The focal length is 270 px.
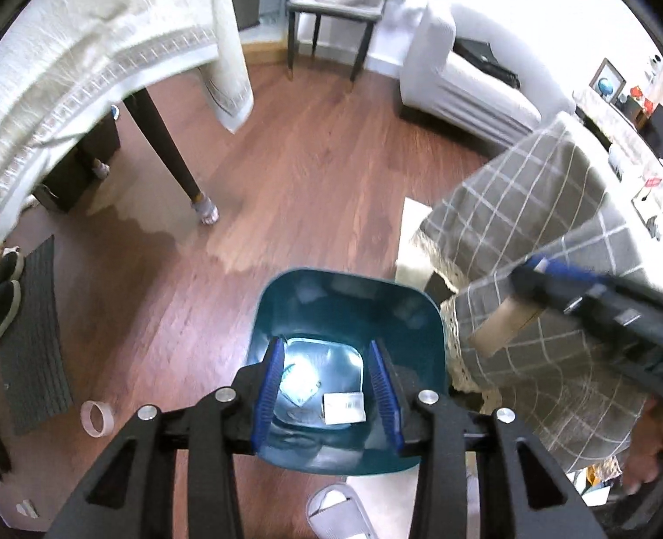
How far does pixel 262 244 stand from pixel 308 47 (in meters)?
1.422

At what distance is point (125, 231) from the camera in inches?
22.72

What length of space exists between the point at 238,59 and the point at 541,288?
443mm

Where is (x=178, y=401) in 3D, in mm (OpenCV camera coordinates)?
(-314, 269, 437)

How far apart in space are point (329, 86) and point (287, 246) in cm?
93.7

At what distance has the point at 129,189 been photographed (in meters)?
0.638

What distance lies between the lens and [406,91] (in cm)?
88.9

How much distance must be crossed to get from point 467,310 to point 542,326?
0.093 meters

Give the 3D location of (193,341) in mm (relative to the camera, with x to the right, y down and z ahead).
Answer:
(-292, 151, 501)

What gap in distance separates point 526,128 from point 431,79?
455mm

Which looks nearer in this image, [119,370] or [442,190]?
[119,370]

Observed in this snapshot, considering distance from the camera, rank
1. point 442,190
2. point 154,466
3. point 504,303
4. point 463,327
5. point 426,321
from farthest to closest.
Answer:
point 442,190, point 426,321, point 463,327, point 504,303, point 154,466

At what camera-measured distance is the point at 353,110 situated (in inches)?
39.02

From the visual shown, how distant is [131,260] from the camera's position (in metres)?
0.546

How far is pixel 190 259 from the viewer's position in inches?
22.89

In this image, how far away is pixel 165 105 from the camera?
0.869 meters

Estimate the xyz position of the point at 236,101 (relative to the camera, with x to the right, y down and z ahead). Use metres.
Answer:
(-0.148, -0.266, 0.345)

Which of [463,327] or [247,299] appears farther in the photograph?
[247,299]

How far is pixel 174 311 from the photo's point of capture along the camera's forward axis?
51.9cm

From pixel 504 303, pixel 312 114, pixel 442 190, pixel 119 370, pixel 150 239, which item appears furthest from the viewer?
pixel 312 114

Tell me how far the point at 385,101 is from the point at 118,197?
1.184 meters

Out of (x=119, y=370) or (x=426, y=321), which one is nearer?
(x=426, y=321)

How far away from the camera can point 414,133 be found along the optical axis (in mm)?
986
